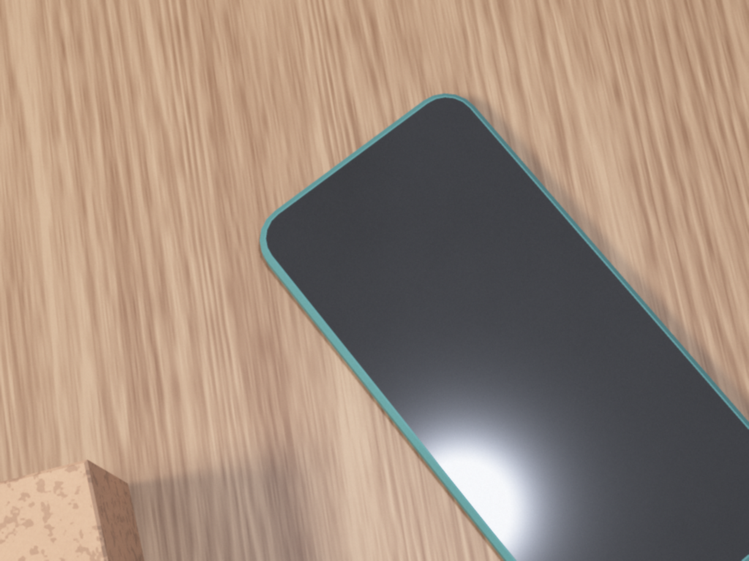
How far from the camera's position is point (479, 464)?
0.372m

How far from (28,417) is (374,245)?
0.363 feet

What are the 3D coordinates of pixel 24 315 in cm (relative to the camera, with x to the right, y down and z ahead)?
(-10.2, 1.0, 39.2)

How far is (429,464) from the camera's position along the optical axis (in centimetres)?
37.4

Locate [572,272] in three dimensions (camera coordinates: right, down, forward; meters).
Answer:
(0.057, -0.002, 0.386)

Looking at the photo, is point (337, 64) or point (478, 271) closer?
point (478, 271)

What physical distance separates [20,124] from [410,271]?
0.128 meters

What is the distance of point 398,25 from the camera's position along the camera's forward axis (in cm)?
41.5

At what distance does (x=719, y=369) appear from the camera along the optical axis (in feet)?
1.269

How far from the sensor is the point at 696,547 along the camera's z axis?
366mm

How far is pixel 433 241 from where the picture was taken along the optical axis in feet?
1.275

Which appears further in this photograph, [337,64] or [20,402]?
[337,64]

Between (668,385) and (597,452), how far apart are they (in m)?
0.028

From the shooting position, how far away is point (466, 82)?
1.345 feet

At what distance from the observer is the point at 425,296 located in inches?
15.13

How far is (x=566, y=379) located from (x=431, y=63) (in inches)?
4.21

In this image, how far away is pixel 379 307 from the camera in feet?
1.258

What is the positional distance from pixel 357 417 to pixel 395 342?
0.024 m

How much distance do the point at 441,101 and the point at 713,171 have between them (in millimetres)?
84

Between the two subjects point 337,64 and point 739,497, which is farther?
point 337,64

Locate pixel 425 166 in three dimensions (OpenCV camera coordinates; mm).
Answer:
(15, -33, 394)
